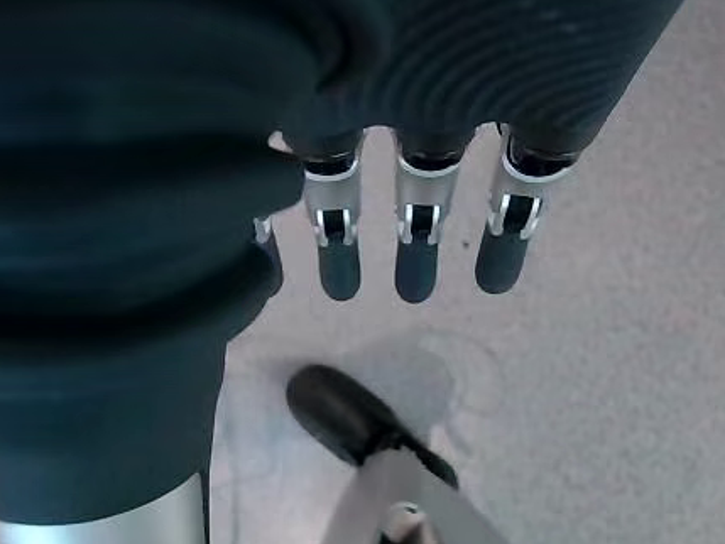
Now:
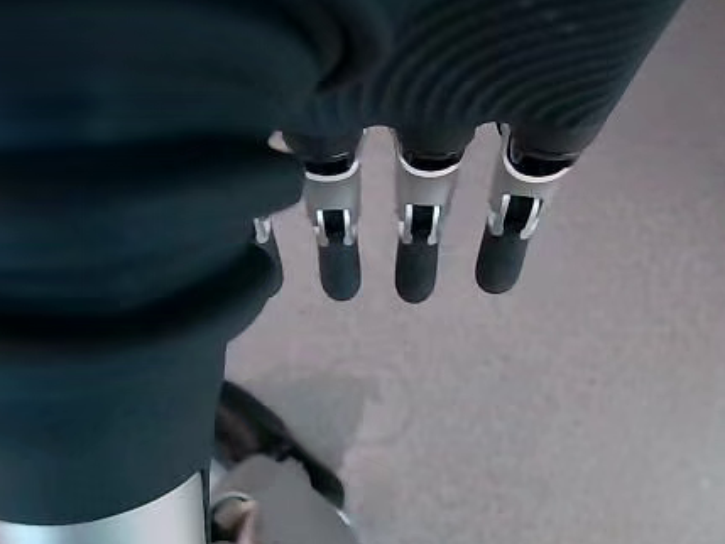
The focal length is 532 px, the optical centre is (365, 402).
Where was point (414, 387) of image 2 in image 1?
[536, 360]
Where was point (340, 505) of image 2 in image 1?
[459, 487]
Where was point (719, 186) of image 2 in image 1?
out of view
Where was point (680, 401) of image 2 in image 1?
out of view
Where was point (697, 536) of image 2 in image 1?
out of view
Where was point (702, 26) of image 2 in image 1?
out of view
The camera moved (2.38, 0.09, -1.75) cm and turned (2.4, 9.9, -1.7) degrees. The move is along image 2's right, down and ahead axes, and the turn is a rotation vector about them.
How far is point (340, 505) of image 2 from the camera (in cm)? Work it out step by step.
Match in image 1: (459, 487)
Lens distortion: small
Without the rotation = (459, 487) rotated by (-2.4, -9.9, 1.7) degrees = (364, 510)
Parallax in x = 364 - 340 = 24 px
Pixels from centre = 364 - 365 = -1 px
Depth = (focal length * move right - pixels from centre * move ahead) / parallax = (532 * 2.38 - (-1) * (-1.75)) / 24 = (1266.16 - 1.75) / 24 = 1264.41 / 24 = 52.7 cm
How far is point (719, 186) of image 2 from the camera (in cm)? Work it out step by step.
Match in image 1: out of view, so can't triangulate
Depth: about 63.2 cm
